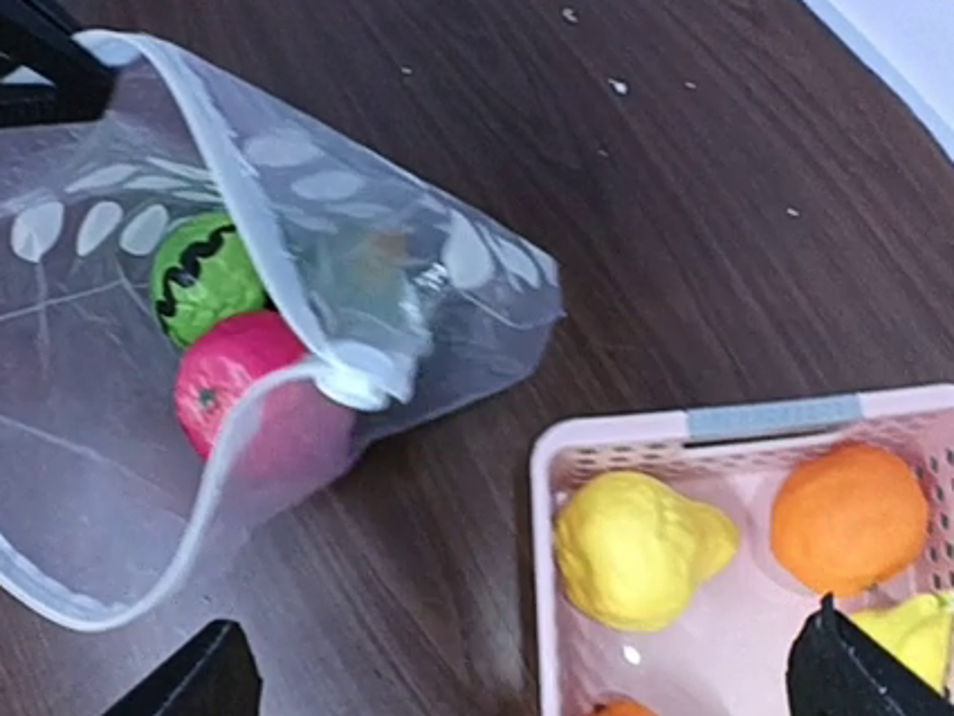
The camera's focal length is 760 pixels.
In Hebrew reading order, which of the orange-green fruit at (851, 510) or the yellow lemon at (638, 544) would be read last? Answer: The yellow lemon.
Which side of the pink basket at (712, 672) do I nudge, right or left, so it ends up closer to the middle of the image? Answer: Right.
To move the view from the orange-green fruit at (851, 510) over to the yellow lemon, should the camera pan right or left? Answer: Left.
